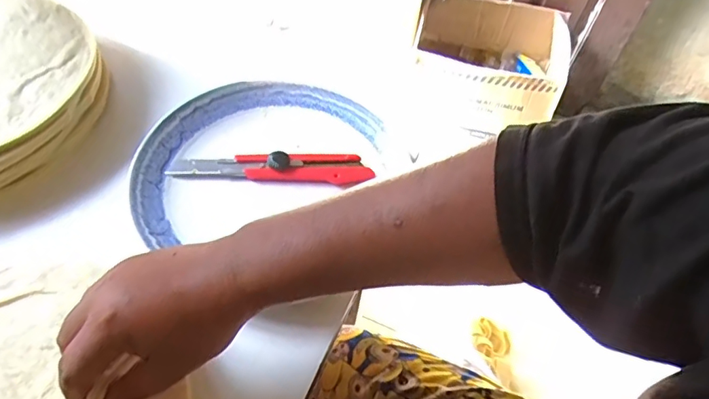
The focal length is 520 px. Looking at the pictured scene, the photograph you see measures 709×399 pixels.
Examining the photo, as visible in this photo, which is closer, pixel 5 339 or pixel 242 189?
pixel 5 339

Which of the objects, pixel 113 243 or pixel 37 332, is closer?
pixel 37 332

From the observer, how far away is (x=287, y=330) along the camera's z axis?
0.443m

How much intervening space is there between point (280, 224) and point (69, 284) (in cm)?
21.2

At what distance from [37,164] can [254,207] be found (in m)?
0.216

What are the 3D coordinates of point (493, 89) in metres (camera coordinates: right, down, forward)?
(0.323, -0.257, 1.220)

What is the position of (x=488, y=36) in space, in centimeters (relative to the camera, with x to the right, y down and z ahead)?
(37.6, -45.5, 146.7)

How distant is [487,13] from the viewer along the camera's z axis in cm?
140.8

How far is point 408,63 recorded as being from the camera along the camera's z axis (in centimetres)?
127.5

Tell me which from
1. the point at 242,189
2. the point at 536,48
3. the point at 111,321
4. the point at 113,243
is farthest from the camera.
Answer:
the point at 536,48

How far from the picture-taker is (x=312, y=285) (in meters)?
0.320

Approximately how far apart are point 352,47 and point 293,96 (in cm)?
99.3

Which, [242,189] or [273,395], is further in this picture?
[242,189]

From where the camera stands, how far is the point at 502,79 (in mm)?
1206

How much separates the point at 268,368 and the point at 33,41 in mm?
423

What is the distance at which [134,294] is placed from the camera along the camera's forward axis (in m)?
0.311

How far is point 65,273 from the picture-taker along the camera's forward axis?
429 millimetres

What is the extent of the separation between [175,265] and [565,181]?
236mm

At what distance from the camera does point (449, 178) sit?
30.1 centimetres

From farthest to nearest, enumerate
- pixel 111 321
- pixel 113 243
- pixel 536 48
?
1. pixel 536 48
2. pixel 113 243
3. pixel 111 321

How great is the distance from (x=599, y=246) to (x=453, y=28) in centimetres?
131.8

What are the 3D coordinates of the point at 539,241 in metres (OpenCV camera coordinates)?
(0.103, 0.023, 0.293)

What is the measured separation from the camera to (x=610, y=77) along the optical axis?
1.542 m
